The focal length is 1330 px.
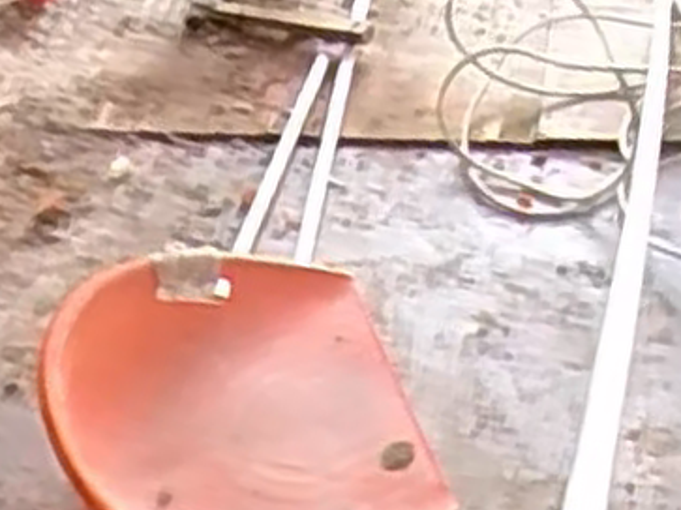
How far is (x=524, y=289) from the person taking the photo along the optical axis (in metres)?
1.687

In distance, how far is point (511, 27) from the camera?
2094 mm

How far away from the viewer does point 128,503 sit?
147.0 cm

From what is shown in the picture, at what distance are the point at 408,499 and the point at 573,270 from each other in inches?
15.55

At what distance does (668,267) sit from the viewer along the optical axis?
1675mm

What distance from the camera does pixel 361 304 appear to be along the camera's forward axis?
5.440 feet

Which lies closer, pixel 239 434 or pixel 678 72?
pixel 239 434

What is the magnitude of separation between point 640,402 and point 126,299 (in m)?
0.618

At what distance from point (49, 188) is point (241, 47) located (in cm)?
37.3

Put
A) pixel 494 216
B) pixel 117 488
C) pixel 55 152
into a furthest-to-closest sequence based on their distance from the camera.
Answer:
pixel 55 152, pixel 494 216, pixel 117 488

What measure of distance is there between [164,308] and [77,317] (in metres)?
0.097

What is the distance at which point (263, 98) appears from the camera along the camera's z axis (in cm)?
201.0

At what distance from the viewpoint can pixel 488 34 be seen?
2077mm

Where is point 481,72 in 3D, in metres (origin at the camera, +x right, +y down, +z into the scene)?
(0.201, -0.264, 1.915)

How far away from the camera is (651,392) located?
5.108 feet

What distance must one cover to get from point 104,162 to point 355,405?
63.1cm

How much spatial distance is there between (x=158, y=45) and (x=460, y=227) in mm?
650

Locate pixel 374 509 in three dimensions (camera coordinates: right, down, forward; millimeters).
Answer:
(38, 277, 1475)

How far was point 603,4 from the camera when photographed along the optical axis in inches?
82.49

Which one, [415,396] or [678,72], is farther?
[678,72]

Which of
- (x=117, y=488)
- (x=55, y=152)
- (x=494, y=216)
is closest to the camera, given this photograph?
(x=117, y=488)

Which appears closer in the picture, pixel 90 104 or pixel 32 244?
pixel 32 244

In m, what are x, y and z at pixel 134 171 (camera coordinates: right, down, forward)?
(-0.286, -0.118, 1.949)
